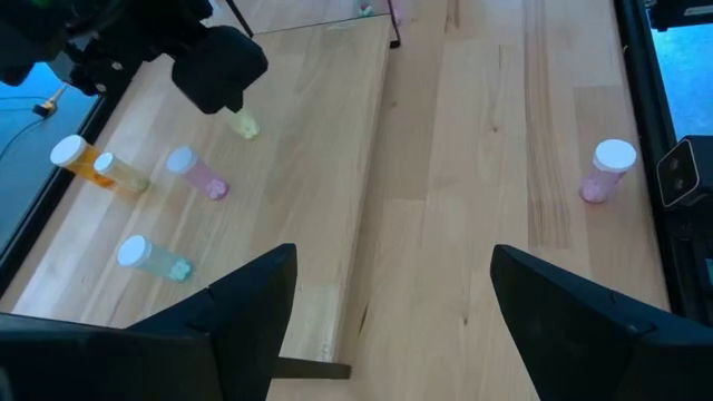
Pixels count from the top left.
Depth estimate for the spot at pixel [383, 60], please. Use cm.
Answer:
40.7
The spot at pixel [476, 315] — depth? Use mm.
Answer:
301
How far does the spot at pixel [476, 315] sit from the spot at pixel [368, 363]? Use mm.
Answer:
100
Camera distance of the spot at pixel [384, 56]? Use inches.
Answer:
16.2
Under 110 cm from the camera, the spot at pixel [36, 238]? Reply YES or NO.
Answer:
YES
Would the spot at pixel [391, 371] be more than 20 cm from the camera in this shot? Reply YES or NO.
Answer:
YES
